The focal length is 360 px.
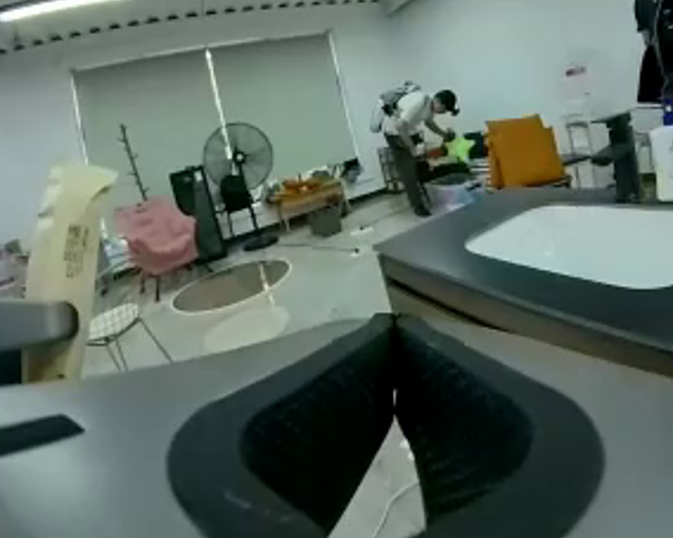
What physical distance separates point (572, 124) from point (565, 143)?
0.577 metres

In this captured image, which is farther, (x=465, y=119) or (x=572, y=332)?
(x=465, y=119)

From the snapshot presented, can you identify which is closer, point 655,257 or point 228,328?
point 655,257

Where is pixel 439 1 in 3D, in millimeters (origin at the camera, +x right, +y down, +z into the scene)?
(1213, -3205, 3377)

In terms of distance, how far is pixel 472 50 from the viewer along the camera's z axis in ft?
10.942

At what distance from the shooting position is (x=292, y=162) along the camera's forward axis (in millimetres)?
4679

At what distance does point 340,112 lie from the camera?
182.73 inches

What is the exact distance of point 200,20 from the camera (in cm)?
369.6

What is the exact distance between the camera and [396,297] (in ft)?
2.767

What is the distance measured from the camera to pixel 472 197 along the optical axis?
3.304 meters

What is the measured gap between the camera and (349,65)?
14.487ft

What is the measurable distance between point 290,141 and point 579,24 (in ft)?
12.178

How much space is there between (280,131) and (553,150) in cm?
350.9

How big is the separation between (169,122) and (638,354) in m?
4.820

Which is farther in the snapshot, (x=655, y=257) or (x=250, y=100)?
(x=250, y=100)

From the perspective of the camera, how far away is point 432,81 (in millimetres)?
4155

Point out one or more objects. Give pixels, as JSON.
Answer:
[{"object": "tube", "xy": [62, 240]}]

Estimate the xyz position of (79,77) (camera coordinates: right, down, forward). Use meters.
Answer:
(-3.269, -2.042, 3.568)
